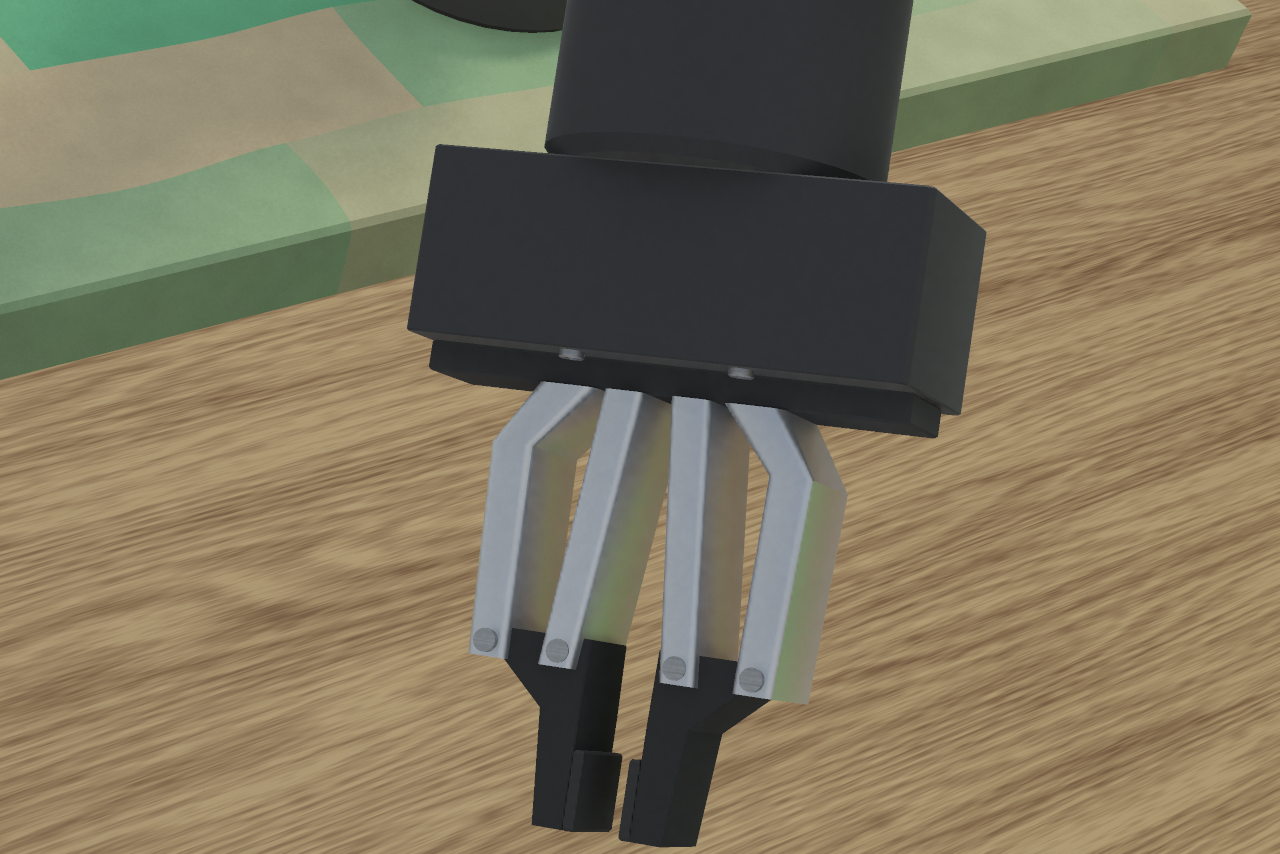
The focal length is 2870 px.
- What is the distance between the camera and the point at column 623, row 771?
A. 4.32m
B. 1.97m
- B.
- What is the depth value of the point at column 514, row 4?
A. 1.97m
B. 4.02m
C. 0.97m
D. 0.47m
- C.
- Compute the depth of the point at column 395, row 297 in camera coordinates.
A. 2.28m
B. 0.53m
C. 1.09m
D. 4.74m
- A.
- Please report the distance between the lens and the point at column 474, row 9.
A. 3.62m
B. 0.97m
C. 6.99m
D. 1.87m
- B.
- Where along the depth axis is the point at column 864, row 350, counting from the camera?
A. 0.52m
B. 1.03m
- A.
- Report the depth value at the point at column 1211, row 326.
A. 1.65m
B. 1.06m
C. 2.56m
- C.
